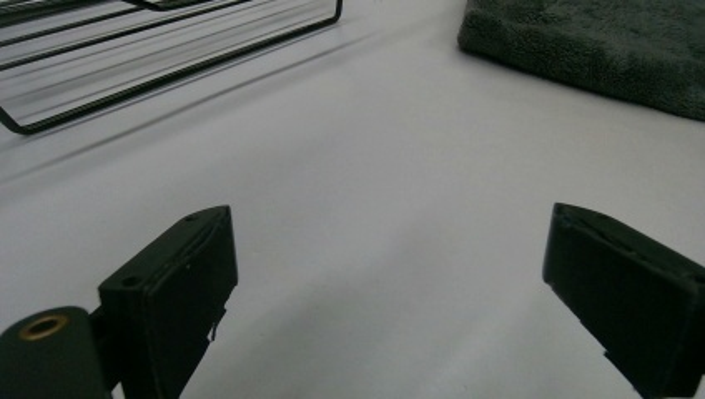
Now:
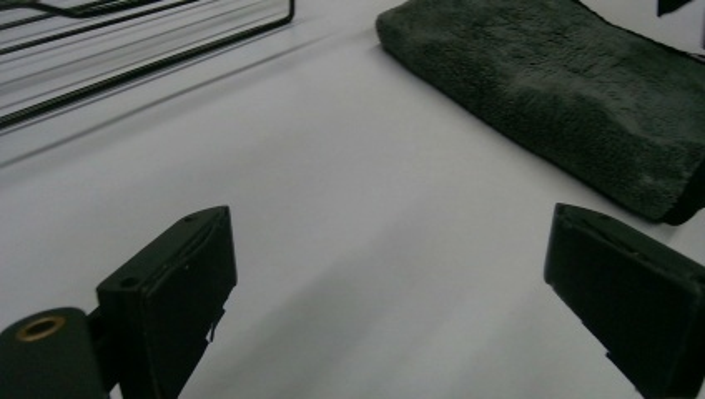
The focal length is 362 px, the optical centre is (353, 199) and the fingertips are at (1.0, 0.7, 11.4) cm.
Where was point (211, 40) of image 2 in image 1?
[261, 39]
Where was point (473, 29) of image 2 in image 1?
[539, 15]
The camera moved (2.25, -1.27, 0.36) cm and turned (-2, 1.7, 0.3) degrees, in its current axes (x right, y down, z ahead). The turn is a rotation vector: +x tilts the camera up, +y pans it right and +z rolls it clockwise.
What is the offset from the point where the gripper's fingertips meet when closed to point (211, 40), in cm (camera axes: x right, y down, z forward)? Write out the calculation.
Same point in image 1: (261, 39)
Lens distortion: small
With the camera's turn undone = (261, 39) rotated by (2, -1.7, -0.3) degrees = (247, 23)
Disparity in x = 247 − 211 = 36 px
Pixels from centre = 247 − 353 = -106 px
Depth = (focal length × move right − pixels from centre × move ahead) / disparity = (362 × 2.25 − (-106) × 0.36) / 36 = (814.5 − (-38.16)) / 36 = 852.66 / 36 = 23.7 cm
Right of the camera = (x − centre x) × depth / focal length = (211 − 353) × 23.7 / 362 = -9.3 cm
Down from the camera = (y − centre y) × depth / focal length = (40 − 199) × 23.7 / 362 = -10.4 cm
From the fingertips = (right, down, depth) − fingertips = (-9.3, -10.4, 23.7) − (1.0, 0.7, 11.4) = (-10.3, -11.1, 12.3) cm
Is that point where the fingertips would close? no
